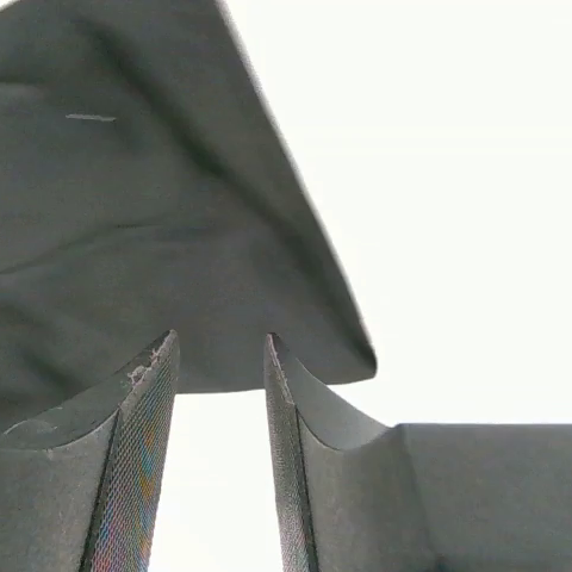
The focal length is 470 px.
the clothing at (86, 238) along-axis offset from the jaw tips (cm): 6.1
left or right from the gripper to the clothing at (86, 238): left
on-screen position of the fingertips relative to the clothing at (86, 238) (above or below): below
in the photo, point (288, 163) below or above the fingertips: above
